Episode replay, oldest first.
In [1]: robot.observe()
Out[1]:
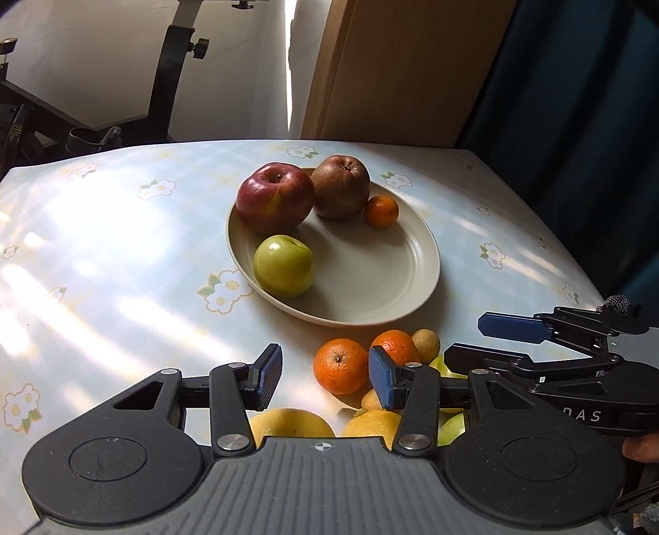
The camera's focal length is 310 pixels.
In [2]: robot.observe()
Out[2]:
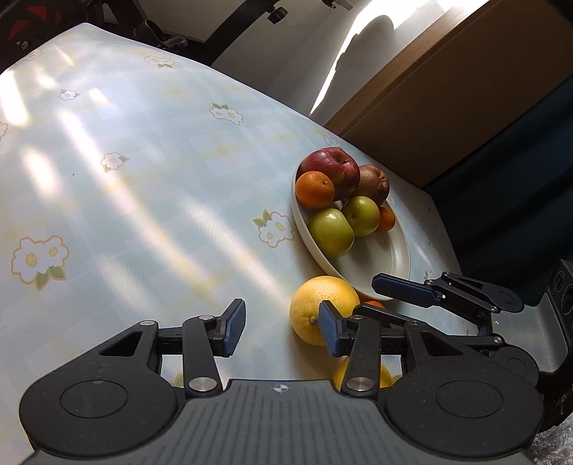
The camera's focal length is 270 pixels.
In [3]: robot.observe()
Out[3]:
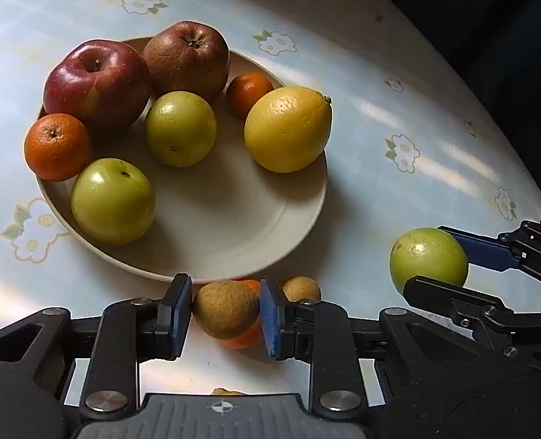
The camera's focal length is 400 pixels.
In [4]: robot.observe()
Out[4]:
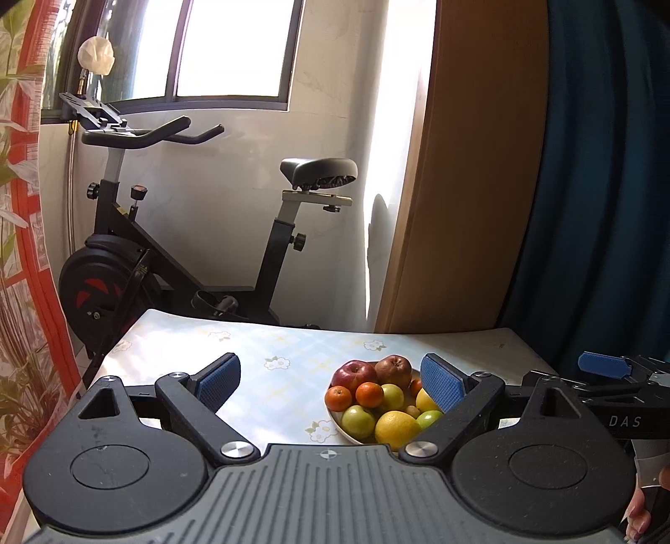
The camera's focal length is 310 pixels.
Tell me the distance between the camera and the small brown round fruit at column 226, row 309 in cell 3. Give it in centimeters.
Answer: About 13.3 centimetres.
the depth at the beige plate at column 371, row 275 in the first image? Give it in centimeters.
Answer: About 27.8 centimetres.
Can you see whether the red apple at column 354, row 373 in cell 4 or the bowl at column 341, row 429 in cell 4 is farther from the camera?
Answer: The red apple.
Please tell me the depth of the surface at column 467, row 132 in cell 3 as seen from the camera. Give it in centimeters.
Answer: About 42.8 centimetres.
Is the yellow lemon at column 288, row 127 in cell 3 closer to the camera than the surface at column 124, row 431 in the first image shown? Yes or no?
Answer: No.
